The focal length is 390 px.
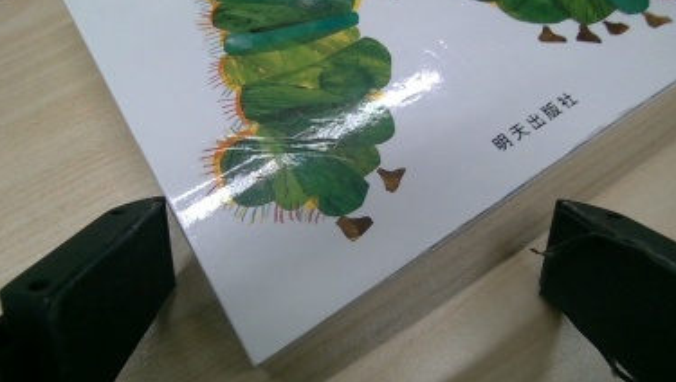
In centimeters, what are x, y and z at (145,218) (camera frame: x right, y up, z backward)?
(-3.7, -0.5, -7.4)

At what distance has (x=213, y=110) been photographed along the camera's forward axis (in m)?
0.094

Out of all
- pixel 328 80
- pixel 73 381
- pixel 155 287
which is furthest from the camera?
pixel 328 80

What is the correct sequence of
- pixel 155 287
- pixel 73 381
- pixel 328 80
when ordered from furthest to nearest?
1. pixel 328 80
2. pixel 155 287
3. pixel 73 381

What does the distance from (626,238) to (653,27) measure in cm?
8.1

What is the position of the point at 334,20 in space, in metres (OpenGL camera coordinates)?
(-0.001, 0.046, -0.106)

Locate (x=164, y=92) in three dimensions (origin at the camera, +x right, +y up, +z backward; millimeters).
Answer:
(-43, 25, -96)

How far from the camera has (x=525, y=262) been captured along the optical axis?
10.1 cm

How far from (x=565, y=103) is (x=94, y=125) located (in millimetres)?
131

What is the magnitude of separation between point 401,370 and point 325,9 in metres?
0.094

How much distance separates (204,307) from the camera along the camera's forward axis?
0.094m

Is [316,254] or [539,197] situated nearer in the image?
[316,254]

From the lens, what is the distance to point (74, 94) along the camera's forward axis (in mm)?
120

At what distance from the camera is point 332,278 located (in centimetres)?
8.3

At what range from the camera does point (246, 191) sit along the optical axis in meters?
0.087

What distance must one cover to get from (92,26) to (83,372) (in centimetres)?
9.1

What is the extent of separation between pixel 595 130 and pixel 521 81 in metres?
0.021

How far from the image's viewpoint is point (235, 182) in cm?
8.8

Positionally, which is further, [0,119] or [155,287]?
[0,119]

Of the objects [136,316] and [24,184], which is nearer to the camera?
[136,316]

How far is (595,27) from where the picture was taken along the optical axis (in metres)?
0.108

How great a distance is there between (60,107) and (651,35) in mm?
175

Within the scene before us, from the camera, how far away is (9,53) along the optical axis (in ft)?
0.416
